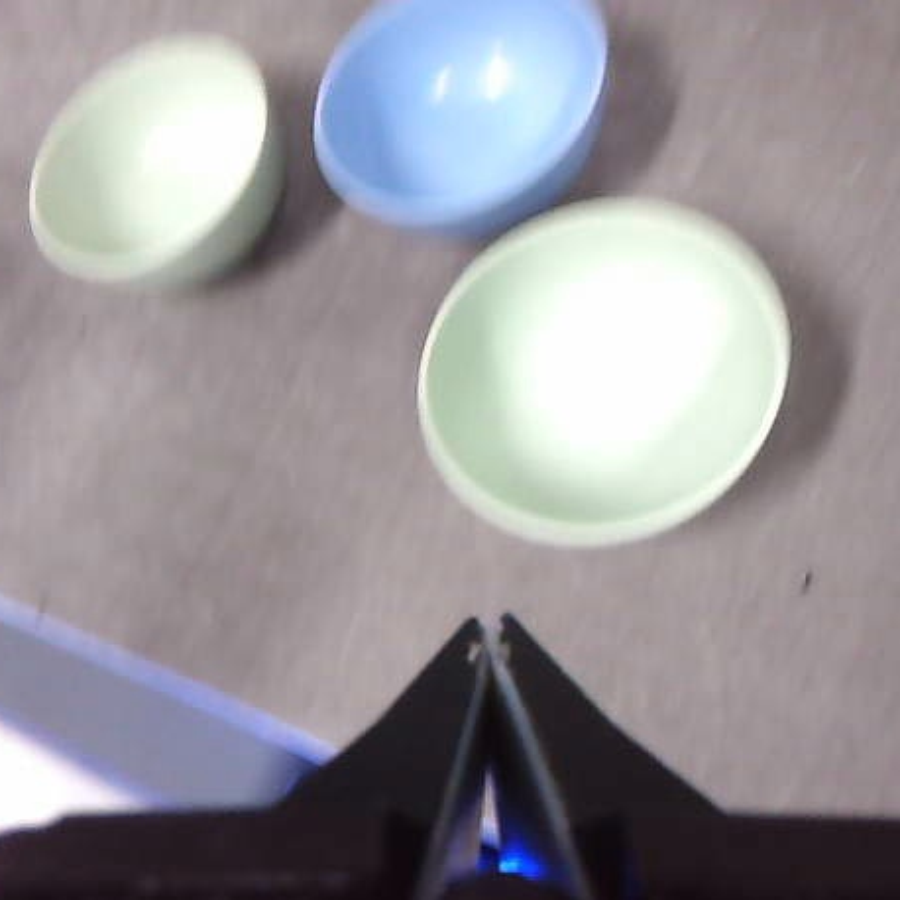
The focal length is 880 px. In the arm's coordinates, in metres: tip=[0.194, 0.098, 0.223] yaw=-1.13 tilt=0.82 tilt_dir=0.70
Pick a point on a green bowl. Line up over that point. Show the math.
Green bowl: at (604, 366)
Where the gripper would land: (644, 770)
Error right in the picture ~ -0.005 m
Error up in the picture ~ 0.165 m
Picture right, in the arm's axes = (cos(yaw), sin(yaw)) = (cos(-1.13), sin(-1.13)) = (0.427, -0.904)
Picture up, in the arm's axes = (-sin(yaw), cos(yaw)) = (0.904, 0.427)
Move = error right * picture right + error up * picture up = -0.005 * (0.427, -0.904) + 0.165 * (0.904, 0.427) = (0.147, 0.075) m
New position = tip + move = (0.194, 0.098) + (0.147, 0.075) = (0.341, 0.173) m
Length of the move = sqrt(0.147**2 + 0.075**2) = 0.165 m
Already lined up (within 0.02 m)? 0.165 >= 0.02, so no
